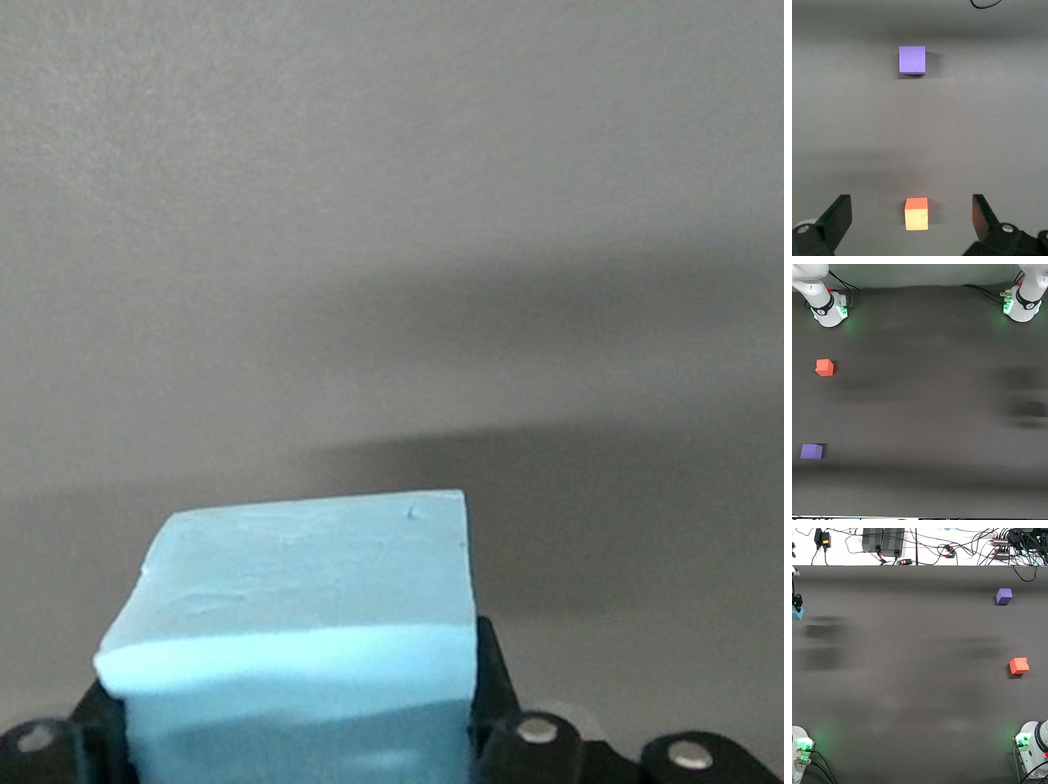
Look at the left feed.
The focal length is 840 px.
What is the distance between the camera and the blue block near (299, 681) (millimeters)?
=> It's about 129 millimeters away.
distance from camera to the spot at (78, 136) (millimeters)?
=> Depth: 258 millimeters.
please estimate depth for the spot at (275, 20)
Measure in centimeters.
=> 25.0 centimeters or so.
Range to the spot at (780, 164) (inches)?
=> It's roughly 10.3 inches from the lens.
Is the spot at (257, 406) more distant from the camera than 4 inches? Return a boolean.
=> True
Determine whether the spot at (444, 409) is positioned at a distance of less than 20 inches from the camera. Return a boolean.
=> True
